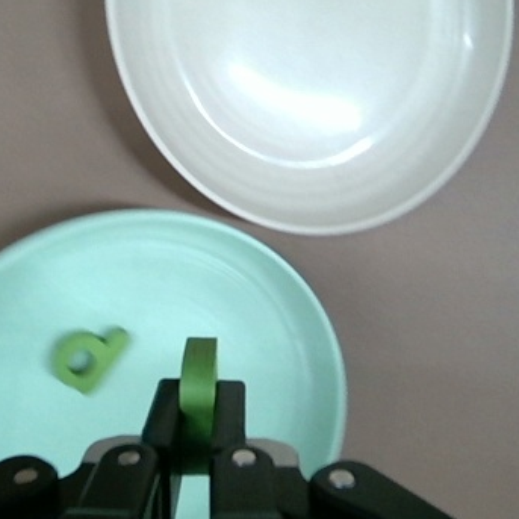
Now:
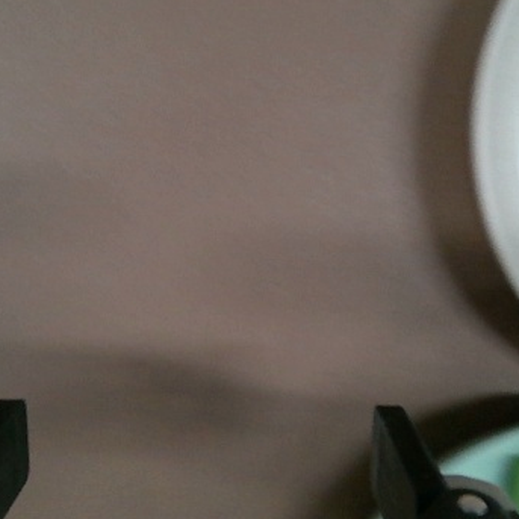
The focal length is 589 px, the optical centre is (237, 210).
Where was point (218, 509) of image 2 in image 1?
out of view
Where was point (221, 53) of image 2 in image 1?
out of view
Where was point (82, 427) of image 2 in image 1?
out of view
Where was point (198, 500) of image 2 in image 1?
out of view
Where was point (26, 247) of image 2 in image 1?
out of view
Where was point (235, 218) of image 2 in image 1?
out of view
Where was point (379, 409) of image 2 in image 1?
on the gripper
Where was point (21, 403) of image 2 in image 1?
on the gripper
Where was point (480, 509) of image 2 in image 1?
on the gripper
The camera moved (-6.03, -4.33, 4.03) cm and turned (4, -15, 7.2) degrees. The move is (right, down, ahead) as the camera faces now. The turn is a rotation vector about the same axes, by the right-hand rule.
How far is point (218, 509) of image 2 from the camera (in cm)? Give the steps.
In image 1: out of view, so can't triangulate
Depth ~ 22.0 cm
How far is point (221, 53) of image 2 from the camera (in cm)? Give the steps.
In image 1: out of view, so can't triangulate
Depth ~ 21.5 cm
